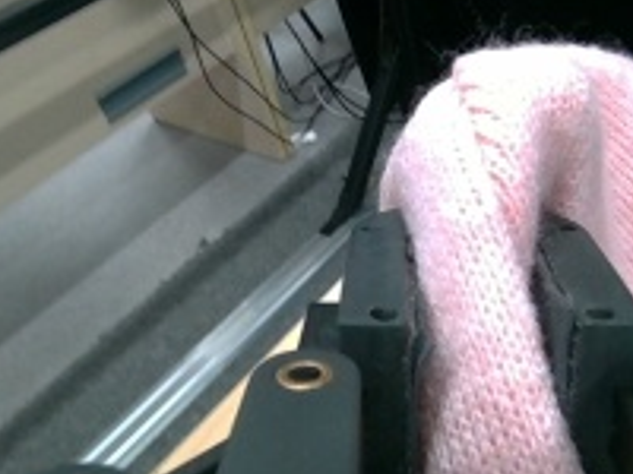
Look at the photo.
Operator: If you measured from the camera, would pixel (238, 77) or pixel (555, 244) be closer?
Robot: pixel (555, 244)
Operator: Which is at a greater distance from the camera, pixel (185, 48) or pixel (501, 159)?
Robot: pixel (185, 48)
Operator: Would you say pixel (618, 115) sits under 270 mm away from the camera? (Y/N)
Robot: Y
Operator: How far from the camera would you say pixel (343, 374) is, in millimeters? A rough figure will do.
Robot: 73
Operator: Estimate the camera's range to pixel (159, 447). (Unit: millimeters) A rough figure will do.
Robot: 1222
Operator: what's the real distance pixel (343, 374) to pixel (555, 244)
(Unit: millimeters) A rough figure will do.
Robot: 41
